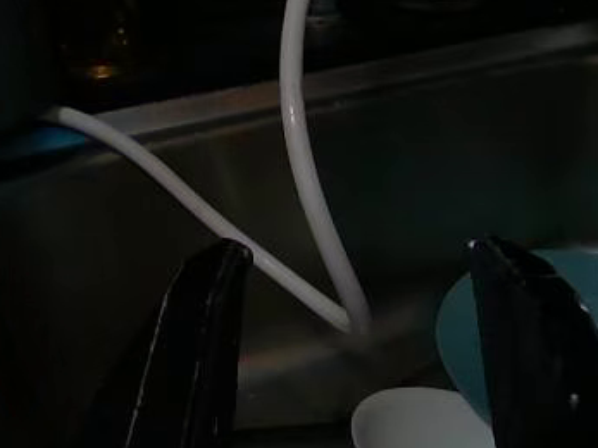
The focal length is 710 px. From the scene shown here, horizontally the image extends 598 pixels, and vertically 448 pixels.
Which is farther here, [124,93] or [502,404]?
[124,93]

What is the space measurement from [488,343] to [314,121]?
34.9 centimetres

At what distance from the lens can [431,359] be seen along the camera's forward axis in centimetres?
49.6

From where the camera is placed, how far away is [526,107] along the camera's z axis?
19.15 inches

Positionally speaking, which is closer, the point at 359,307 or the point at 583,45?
the point at 359,307

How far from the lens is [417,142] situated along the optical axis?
0.47 metres

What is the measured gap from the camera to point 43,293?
389 mm

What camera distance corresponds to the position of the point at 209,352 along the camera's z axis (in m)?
0.08

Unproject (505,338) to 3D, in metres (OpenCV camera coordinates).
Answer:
(0.026, 0.015, 0.091)

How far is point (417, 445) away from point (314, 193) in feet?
0.59

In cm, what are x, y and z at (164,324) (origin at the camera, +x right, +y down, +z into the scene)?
(-1.6, 1.2, 8.5)

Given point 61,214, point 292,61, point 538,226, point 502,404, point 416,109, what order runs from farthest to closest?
point 538,226, point 416,109, point 61,214, point 292,61, point 502,404

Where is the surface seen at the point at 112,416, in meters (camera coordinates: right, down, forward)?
(-0.019, 0.019, 0.073)

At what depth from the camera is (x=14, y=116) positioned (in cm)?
36.2

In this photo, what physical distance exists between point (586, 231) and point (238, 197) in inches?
11.20

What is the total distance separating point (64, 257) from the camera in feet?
1.30

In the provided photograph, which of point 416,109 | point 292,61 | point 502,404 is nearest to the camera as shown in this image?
point 502,404

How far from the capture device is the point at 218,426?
0.08 metres

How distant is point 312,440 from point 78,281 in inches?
6.84

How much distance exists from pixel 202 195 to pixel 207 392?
35.6 cm

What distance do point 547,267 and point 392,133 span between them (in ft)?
1.24

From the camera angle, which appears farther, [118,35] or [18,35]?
[118,35]

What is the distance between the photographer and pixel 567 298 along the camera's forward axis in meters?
0.08
